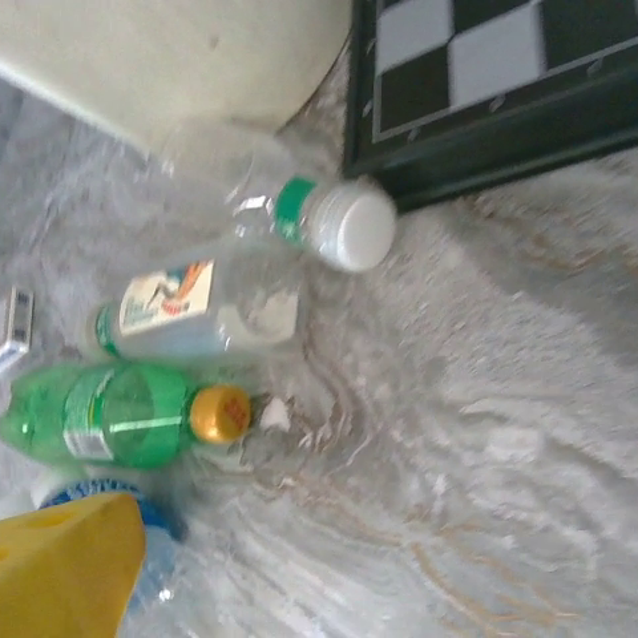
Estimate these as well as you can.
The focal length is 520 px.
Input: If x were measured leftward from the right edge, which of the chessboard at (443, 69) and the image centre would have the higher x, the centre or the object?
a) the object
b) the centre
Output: b
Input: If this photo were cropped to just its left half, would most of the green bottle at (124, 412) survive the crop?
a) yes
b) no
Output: a
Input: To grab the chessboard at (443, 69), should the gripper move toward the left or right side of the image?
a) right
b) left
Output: a
